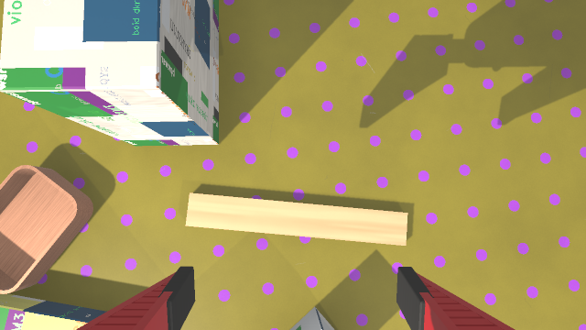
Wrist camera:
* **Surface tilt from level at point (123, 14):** 0°
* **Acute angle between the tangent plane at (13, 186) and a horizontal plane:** 90°
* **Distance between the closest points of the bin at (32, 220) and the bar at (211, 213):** 6.7 centimeters
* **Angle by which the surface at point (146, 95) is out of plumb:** 0°
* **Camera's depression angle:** 83°
